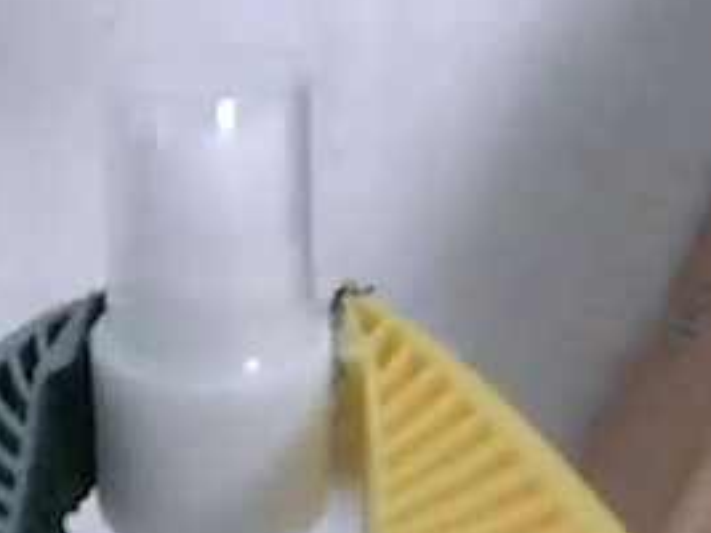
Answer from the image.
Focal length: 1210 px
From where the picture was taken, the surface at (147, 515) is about 118 mm away.
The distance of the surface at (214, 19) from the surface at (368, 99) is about 29 mm.
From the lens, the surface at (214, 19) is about 194 mm away.
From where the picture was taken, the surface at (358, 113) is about 198 mm away.
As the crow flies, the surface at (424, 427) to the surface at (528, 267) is 95 mm.
